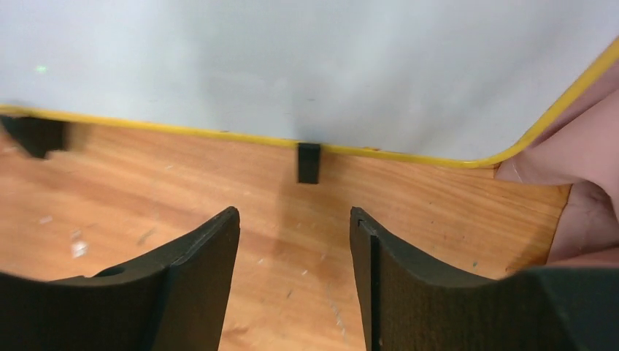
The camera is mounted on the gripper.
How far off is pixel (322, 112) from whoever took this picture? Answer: 15.0 cm
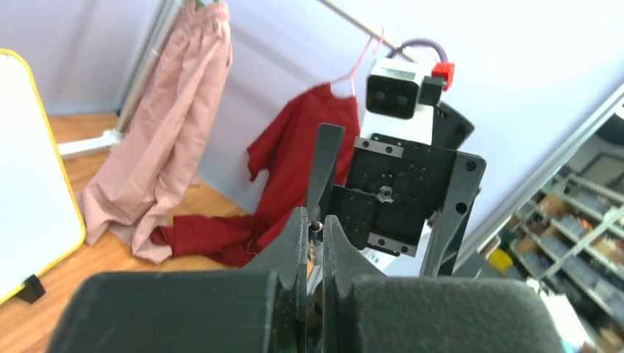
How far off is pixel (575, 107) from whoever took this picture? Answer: 69.2 cm
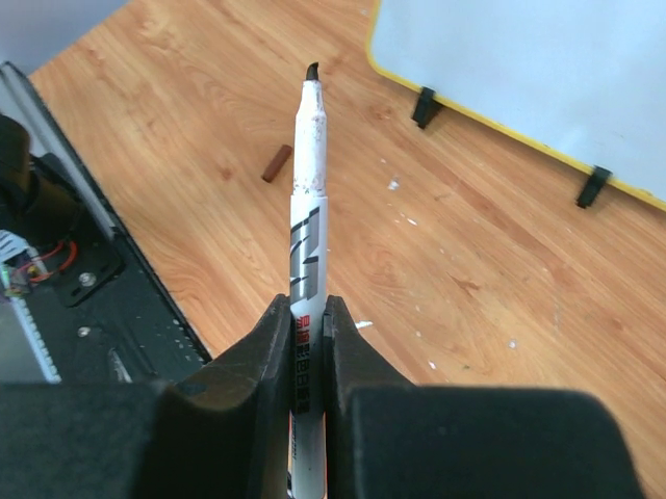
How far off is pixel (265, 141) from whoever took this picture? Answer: 46.6 cm
